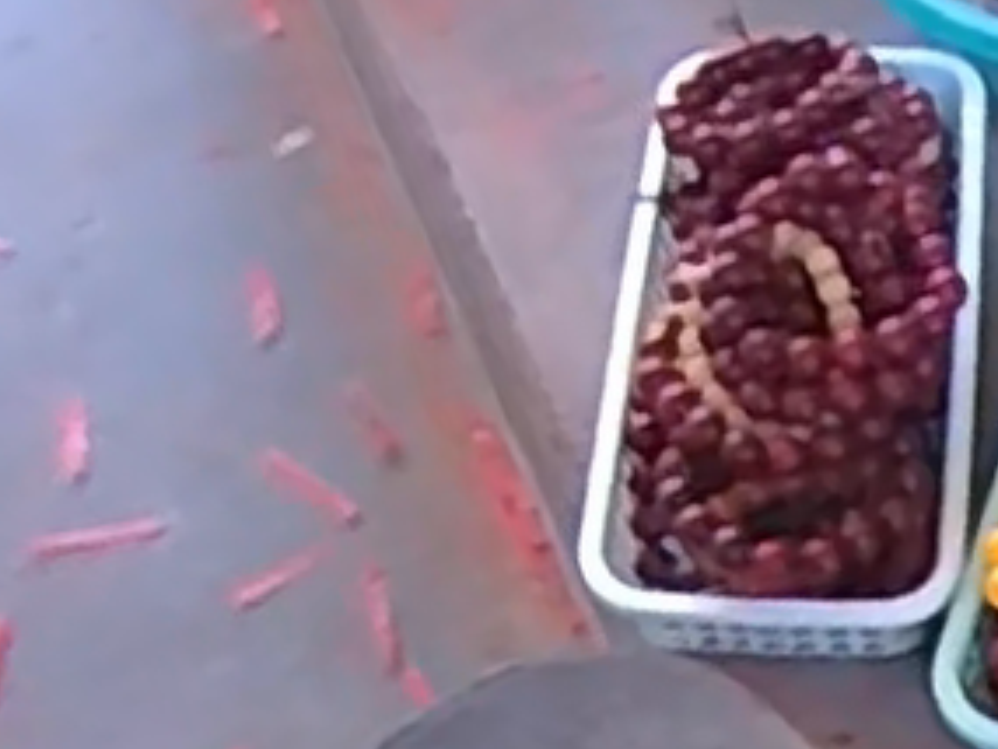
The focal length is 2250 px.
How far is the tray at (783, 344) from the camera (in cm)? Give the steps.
Opposite edges: (827, 34), (748, 658)
Real span ≈ 22.3 cm
Apparent span = √((827 - 748)² + (658 - 34)²) = 629 px
Distance from the camera = focal length · real span / apparent span = 2250 · 22.3 / 629 = 79.8 cm
